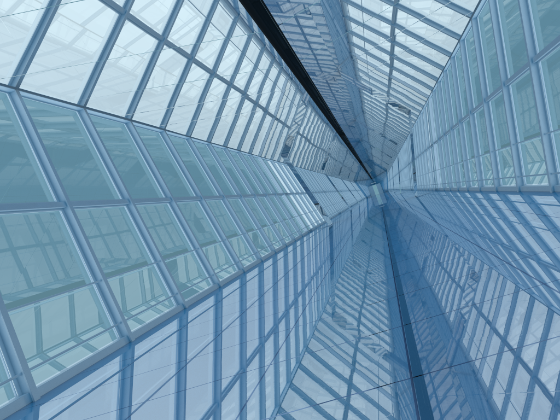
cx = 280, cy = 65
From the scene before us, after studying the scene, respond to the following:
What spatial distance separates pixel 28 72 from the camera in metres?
7.43

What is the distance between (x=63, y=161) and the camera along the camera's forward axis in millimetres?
41054

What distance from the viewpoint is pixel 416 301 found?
379 cm

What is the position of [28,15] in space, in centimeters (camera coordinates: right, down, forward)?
(-297, -60, 546)

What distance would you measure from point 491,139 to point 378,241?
4.80 m

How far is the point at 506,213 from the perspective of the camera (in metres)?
7.22

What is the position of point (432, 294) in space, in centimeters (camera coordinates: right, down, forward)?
(127, 191, 386)

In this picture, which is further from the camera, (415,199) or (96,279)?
(415,199)

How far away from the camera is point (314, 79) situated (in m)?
10.3

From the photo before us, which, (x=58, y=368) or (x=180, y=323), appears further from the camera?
(x=58, y=368)

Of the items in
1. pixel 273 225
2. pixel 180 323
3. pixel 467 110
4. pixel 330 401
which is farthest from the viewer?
pixel 467 110

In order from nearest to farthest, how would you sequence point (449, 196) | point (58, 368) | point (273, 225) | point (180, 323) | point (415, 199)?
point (180, 323) < point (449, 196) < point (273, 225) < point (415, 199) < point (58, 368)

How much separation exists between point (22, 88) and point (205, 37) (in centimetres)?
386

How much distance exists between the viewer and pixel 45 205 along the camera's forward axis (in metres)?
7.00

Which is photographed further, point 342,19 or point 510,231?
point 342,19

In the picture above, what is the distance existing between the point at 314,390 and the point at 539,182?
2357cm

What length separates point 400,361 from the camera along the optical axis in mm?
2642

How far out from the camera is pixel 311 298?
545 cm

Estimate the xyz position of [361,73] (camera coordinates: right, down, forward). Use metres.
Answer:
(2.11, 0.19, 12.00)

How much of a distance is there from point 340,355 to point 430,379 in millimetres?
954

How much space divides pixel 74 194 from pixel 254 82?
35533mm

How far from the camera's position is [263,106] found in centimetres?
1221

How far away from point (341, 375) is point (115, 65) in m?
6.06
